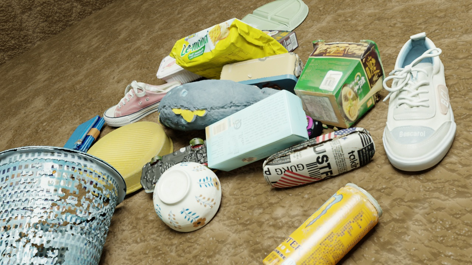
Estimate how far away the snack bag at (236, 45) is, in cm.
74.1
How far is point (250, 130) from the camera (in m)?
0.519
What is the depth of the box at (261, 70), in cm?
67.9
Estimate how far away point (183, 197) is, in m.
0.504
